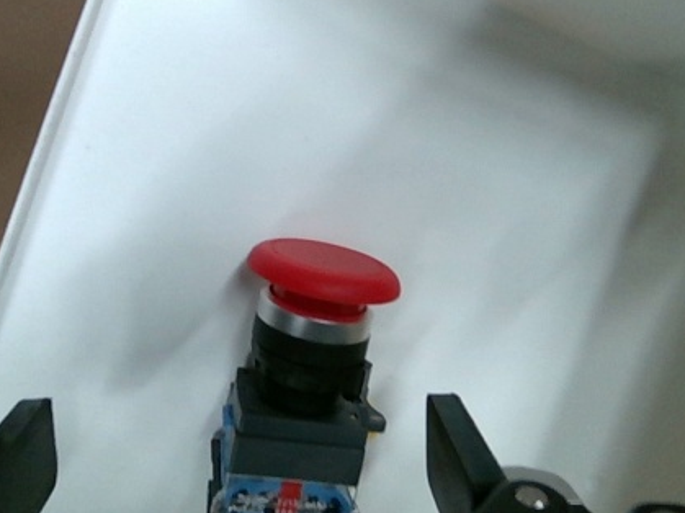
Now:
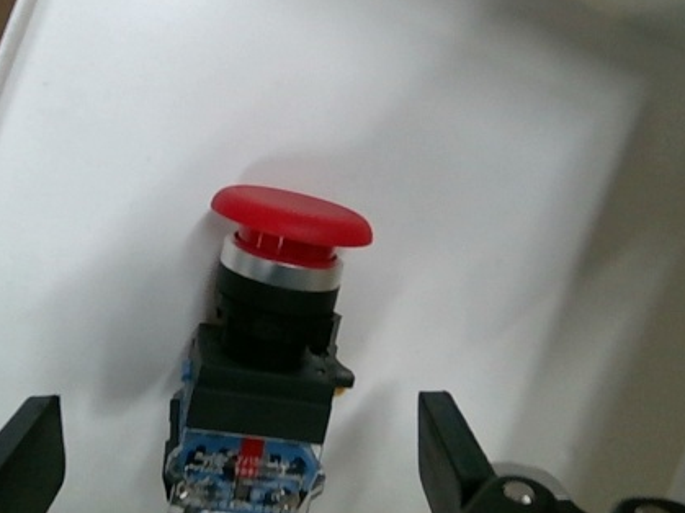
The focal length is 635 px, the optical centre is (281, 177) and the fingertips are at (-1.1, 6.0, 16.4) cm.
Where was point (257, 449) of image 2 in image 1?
[295, 492]
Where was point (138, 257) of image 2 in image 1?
[178, 306]
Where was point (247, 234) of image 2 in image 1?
[281, 291]
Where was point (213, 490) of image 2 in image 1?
out of view
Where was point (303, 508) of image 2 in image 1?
out of view
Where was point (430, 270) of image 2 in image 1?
[457, 308]
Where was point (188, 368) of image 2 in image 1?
[229, 414]
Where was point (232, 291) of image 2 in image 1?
[269, 345]
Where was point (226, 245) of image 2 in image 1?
[262, 298]
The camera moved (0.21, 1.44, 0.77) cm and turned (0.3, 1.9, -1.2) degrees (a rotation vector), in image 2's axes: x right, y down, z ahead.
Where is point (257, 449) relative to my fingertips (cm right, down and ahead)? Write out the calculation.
In image 1: (295, 492)
Lens distortion: small
Without the rotation = (295, 492) rotated by (-0.3, -1.9, 1.2) degrees = (267, 496)
Parallax in y = 496 − 449 = 47 px
Pixels from centre = 496 − 177 = 319 px
Depth = (focal length × move down − pixels from centre × move ahead) / parallax = (635 × 1.44 − 319 × 0.77) / 47 = (914.4 − 245.63) / 47 = 668.77 / 47 = 14.2 cm
Right of the camera = (x − centre x) × depth / focal length = (257 − 281) × 14.2 / 635 = -0.5 cm
Down from the camera = (y − centre y) × depth / focal length = (449 − 177) × 14.2 / 635 = 6.1 cm
From the fingertips = (right, down, depth) − fingertips = (-0.5, 6.1, 14.2) − (-1.1, 6.0, 16.4) = (0.6, 0.1, -2.2) cm
If I closed now, would that point be between the fingertips? yes
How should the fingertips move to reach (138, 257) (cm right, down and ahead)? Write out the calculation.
In image 1: (178, 306)
Lens distortion: small
Without the rotation = (178, 306) rotated by (-0.3, -1.9, 1.2) degrees = (153, 308)
Parallax in y = 308 − 257 = 51 px
Pixels from centre = 308 − 177 = 131 px
Depth = (focal length × move down − pixels from centre × move ahead) / parallax = (635 × 1.44 − 131 × 0.77) / 51 = (914.4 − 100.87) / 51 = 813.53 / 51 = 16.0 cm
Right of the camera = (x − centre x) × depth / focal length = (138 − 281) × 16.0 / 635 = -3.6 cm
Down from the camera = (y − centre y) × depth / focal length = (257 − 177) × 16.0 / 635 = 2.0 cm
From the fingertips = (right, down, depth) − fingertips = (-3.6, 2.0, 16.0) − (-1.1, 6.0, 16.4) = (-2.5, -4.0, -0.4) cm
If I closed now, would that point be between the fingertips? no
